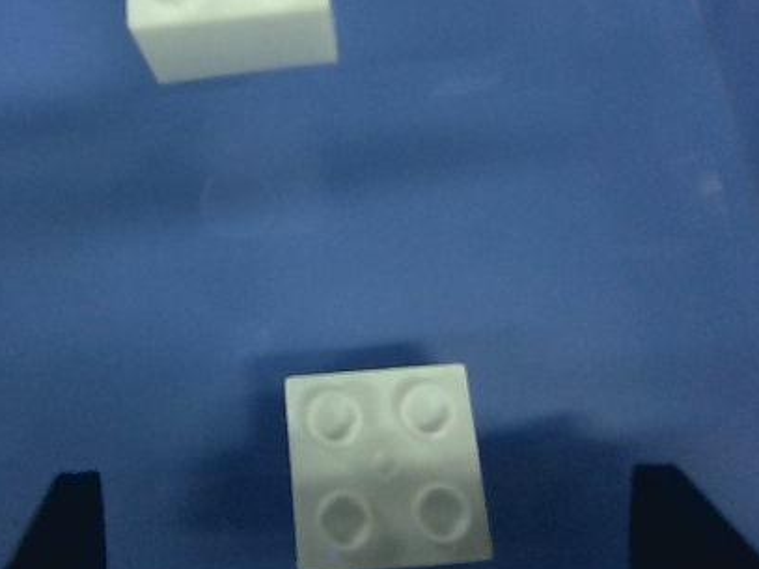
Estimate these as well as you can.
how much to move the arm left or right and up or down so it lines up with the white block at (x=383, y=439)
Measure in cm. 0.2 to the right / 1.6 up
